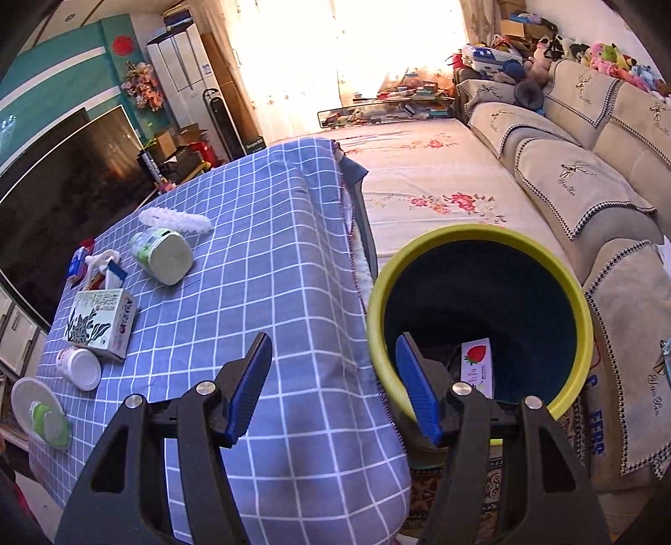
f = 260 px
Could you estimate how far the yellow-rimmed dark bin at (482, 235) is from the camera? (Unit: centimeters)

25.7 cm

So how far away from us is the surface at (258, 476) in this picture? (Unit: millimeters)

114 mm

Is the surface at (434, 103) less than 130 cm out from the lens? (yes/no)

no

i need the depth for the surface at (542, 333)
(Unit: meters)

0.217 m

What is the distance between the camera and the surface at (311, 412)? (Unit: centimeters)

13.9 cm

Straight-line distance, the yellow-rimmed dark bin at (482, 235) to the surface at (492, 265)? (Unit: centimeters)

3.8 cm

